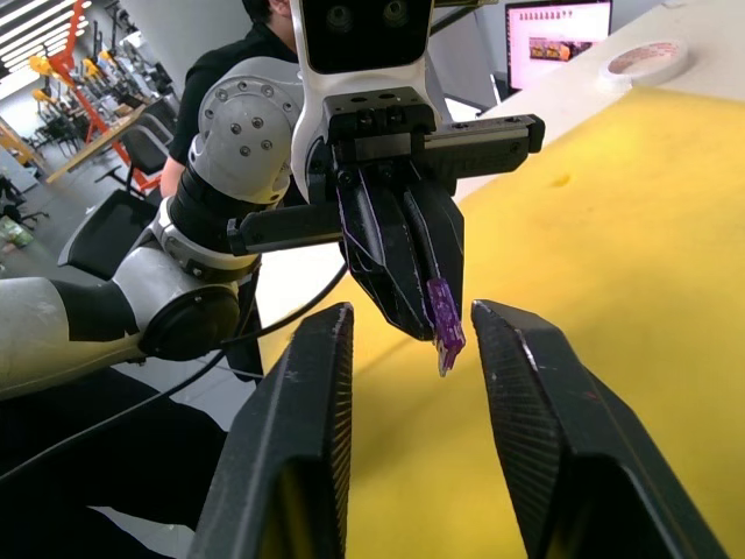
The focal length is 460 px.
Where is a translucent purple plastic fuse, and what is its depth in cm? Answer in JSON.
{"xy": [448, 328], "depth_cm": 9.5}
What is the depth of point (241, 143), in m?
0.229
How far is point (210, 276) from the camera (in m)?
0.284
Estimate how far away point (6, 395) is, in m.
0.254
